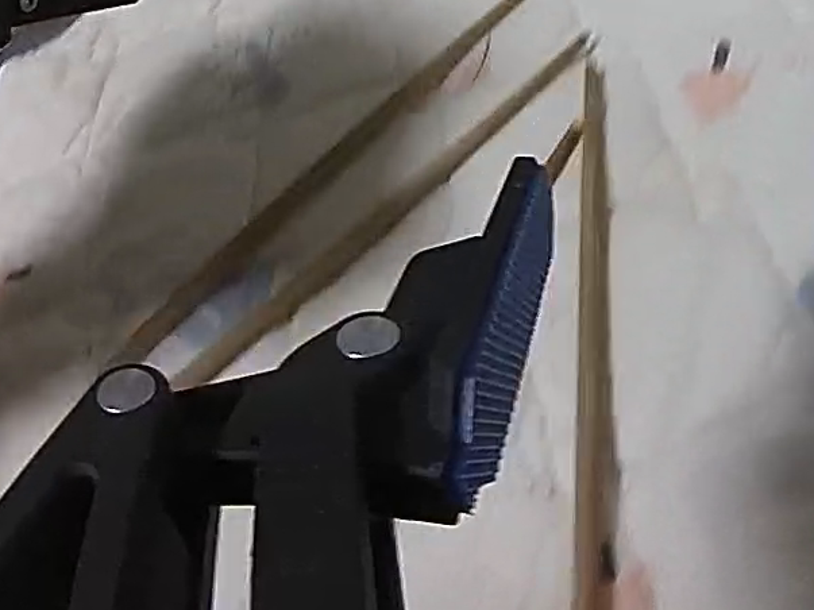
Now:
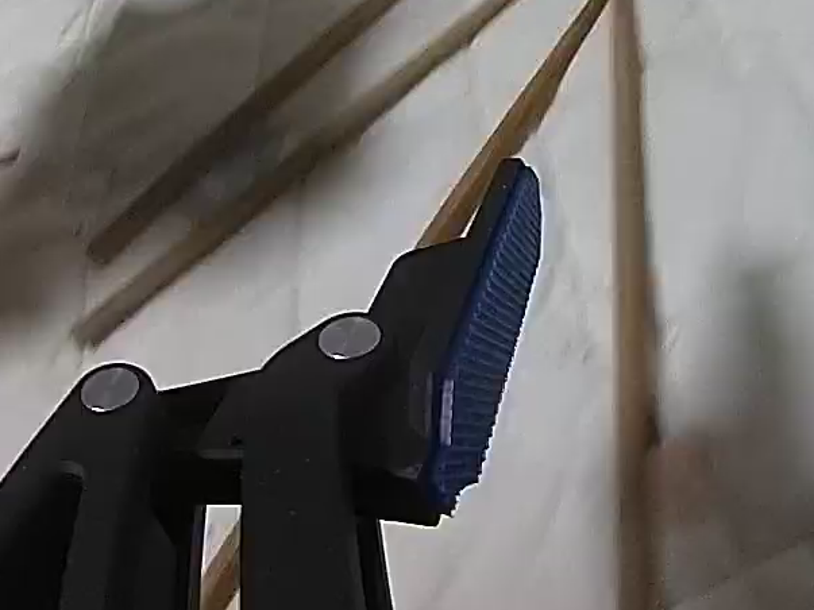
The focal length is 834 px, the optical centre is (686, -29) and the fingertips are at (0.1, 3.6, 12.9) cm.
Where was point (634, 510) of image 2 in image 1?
out of view
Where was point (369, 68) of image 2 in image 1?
[354, 203]
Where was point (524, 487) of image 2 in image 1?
[494, 608]
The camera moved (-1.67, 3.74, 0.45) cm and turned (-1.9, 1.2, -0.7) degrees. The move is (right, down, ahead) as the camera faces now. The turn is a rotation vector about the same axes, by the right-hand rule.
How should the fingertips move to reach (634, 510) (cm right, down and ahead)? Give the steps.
Same point in image 1: out of view, so can't triangulate
Estimated depth ≈ 15.0 cm
Right of the camera ≈ -1.1 cm
Down from the camera ≈ 11.5 cm
Offset = (right, down, depth) - fingertips = (-1.1, 11.5, 15.0) - (0.1, 3.6, 12.9) = (-1.2, 7.9, 2.1) cm
Is that point where the fingertips would close? no
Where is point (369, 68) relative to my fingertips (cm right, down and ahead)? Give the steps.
Same point in image 1: (354, 203)
Lens distortion: too large to triangulate
Estimated depth ≈ 25.8 cm
Right of the camera ≈ -10.4 cm
Down from the camera ≈ 3.2 cm
Offset = (right, down, depth) - fingertips = (-10.4, 3.2, 25.8) - (0.1, 3.6, 12.9) = (-10.5, -0.4, 12.9) cm
Is that point where the fingertips would close? no
